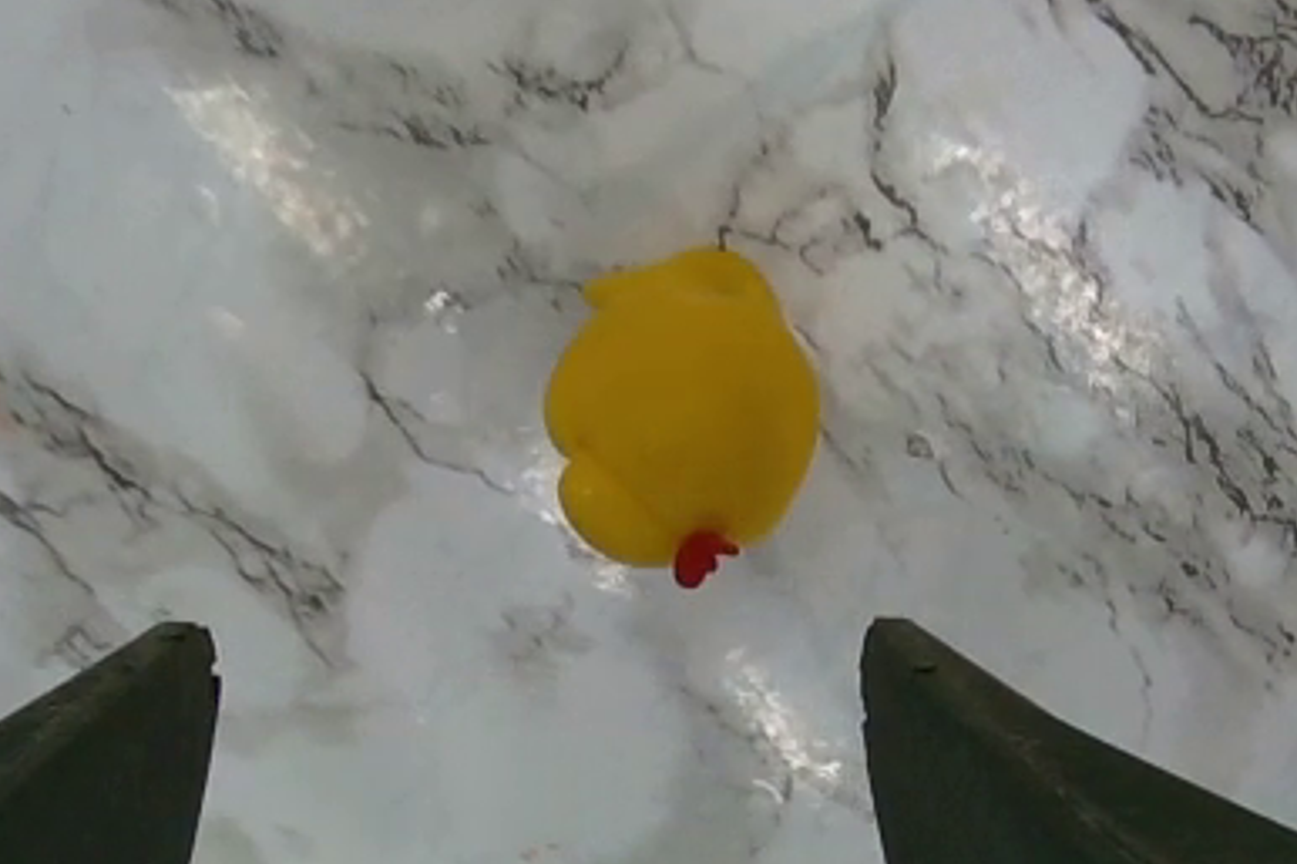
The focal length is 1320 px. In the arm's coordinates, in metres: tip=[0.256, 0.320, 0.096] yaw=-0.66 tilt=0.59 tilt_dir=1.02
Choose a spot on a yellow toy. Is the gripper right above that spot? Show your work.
Yellow toy: pixel (687, 384)
Going straight down, the gripper lands at: (586, 456)
Offset right in the picture ≈ 0.017 m
Offset up in the picture ≈ 0.023 m
Picture right, in the arm's axes = (cos(yaw), sin(yaw)) = (cos(-0.66), sin(-0.66)) = (0.790, -0.613)
Picture up, in the arm's axes = (-sin(yaw), cos(yaw)) = (0.613, 0.790)
Move = offset right · picture right + offset up · picture up = 0.017 · (0.790, -0.613) + 0.023 · (0.613, 0.790) = (0.028, 0.008) m
New position = tip + move = (0.256, 0.320) + (0.028, 0.008) = (0.284, 0.328) m
Length of the move = √(0.028² + 0.008²) = 0.029 m
Lined up (within 0.02 m)? 0.029 ≥ 0.02, so no
